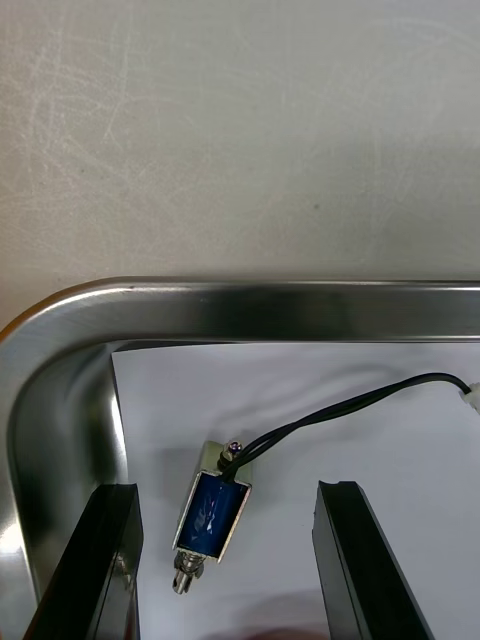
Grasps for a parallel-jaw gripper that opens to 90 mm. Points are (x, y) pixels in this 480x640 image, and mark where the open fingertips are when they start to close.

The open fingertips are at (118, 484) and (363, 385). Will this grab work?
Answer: No

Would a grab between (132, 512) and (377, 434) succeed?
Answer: Yes

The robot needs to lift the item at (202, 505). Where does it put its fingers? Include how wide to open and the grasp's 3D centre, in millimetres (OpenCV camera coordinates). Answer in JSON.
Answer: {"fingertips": [[137, 415], [296, 539]], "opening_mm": 65, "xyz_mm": [-3, 51, 116]}

